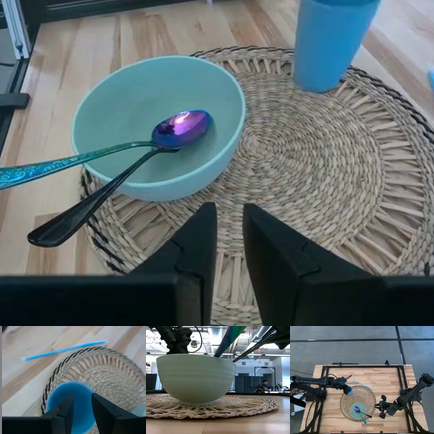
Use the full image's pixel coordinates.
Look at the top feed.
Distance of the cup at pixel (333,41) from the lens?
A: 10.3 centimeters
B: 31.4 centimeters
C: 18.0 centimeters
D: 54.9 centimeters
B

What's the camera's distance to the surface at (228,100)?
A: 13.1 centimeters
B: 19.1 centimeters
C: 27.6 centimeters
C

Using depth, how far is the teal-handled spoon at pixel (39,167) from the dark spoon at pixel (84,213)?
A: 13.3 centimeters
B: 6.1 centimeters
B

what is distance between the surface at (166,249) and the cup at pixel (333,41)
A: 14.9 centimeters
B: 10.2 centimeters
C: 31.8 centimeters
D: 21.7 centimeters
C

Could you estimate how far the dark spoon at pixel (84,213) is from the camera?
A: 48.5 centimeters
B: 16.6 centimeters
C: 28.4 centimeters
B

